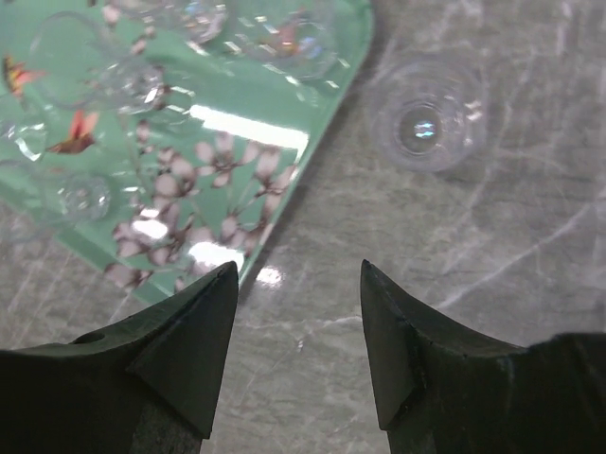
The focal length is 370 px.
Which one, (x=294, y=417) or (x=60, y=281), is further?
(x=60, y=281)

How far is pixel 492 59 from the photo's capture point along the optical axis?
0.841ft

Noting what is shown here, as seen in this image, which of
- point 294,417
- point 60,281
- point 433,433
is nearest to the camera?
point 433,433

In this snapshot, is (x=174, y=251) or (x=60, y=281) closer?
(x=174, y=251)

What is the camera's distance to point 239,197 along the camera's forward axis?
310 millimetres

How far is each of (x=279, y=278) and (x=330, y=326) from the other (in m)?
0.058

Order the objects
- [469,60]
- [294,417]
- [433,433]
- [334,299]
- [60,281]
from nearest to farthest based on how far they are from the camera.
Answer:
[433,433] → [469,60] → [334,299] → [294,417] → [60,281]

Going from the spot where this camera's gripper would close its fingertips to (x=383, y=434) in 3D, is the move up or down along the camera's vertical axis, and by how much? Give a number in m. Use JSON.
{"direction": "down", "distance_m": 0.038}

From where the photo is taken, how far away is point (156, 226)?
0.333 metres

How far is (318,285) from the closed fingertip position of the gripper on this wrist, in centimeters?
16.1

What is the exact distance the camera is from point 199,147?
31.4cm

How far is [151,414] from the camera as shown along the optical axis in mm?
71

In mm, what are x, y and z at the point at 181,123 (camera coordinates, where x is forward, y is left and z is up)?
(315, 109, 86)

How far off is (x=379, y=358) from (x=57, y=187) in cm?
37.1

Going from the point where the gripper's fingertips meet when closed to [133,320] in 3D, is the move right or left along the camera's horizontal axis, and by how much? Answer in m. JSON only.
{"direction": "left", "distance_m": 0.036}

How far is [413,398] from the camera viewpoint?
0.069m

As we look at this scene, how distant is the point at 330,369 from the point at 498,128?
22.8 centimetres

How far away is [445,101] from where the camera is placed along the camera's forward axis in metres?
0.267

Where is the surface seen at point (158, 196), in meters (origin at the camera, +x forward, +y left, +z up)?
(0.329, 0.134, 0.026)

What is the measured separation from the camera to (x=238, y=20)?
11.53 inches

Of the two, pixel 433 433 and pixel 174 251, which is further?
pixel 174 251

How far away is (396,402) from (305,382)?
25.6cm

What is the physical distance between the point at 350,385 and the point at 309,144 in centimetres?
20.1

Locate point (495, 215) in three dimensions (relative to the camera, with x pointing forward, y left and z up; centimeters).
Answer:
(26.8, -13.4, 0.7)

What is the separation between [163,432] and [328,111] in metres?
0.245

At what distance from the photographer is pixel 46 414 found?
0.048 meters

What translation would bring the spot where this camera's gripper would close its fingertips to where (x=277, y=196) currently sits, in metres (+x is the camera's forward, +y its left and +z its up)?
(0.153, 0.021, 0.042)
